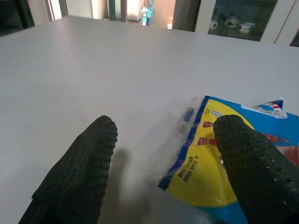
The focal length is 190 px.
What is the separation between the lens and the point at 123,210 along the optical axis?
5.06 inches

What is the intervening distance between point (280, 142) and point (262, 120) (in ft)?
0.073

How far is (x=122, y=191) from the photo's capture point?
5.49 inches

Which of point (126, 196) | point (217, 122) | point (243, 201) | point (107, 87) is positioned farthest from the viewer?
point (107, 87)

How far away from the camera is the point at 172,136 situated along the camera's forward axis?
18.6cm

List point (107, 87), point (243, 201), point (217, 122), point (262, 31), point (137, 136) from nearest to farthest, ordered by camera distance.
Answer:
point (243, 201), point (217, 122), point (137, 136), point (107, 87), point (262, 31)

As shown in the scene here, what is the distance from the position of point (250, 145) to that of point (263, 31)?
37.22 inches

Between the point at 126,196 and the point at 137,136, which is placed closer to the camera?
the point at 126,196

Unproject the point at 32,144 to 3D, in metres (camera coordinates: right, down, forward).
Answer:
(-0.103, 0.029, 0.166)

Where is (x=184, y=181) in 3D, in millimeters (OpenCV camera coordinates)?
(21, 41, 112)

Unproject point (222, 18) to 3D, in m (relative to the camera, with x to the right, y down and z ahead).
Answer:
(0.332, -0.422, 0.849)

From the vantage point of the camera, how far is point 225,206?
10.0 cm

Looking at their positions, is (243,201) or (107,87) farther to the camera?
(107,87)

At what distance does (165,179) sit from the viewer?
11.5 cm

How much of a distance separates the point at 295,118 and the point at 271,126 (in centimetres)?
2.8

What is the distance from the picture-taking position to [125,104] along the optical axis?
0.220 metres

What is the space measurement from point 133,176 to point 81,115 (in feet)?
0.297

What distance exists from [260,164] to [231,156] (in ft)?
0.066

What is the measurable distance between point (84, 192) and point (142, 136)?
0.121 metres

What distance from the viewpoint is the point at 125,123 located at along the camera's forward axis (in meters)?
0.196

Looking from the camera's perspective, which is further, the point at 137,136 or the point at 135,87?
the point at 135,87

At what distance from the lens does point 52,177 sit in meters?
0.061

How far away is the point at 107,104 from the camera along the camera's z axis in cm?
21.8
